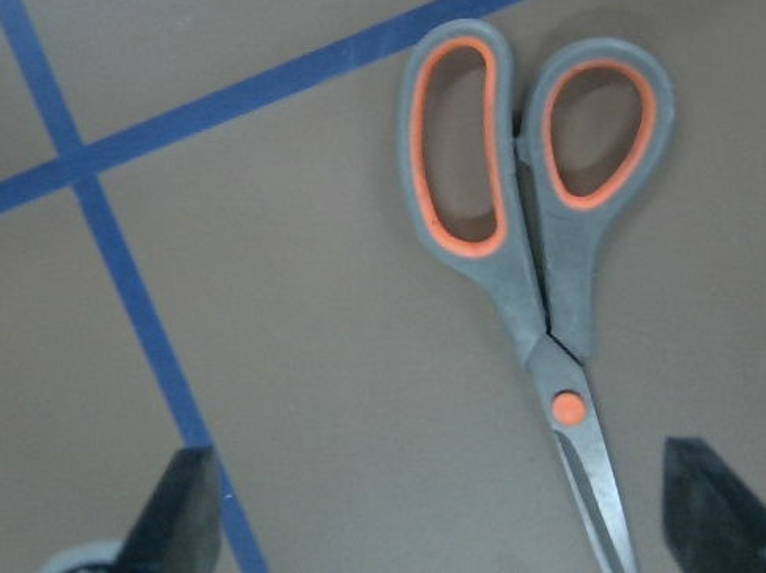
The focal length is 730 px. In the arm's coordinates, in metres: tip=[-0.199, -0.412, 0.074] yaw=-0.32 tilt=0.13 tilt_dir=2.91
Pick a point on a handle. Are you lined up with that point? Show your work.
Handle: pixel (495, 262)
Spot straight below the gripper: (452, 352)
Gap right in the picture: about 0.014 m
Gap up in the picture: about 0.031 m
Picture right, in the arm's axes = (cos(yaw), sin(yaw)) = (cos(-0.32), sin(-0.32)) = (0.949, -0.315)
Picture up, in the arm's axes = (-sin(yaw), cos(yaw)) = (0.315, 0.949)
Move = gap right * picture right + gap up * picture up = 0.014 * (0.949, -0.315) + 0.031 * (0.315, 0.949) = (0.023, 0.025) m
Target = tip + move = (-0.199, -0.412) + (0.023, 0.025) = (-0.176, -0.387) m
Length of the move = sqrt(0.023^2 + 0.025^2) = 0.034 m
Lined up (within 0.02 m)? 0.034 >= 0.02, so no
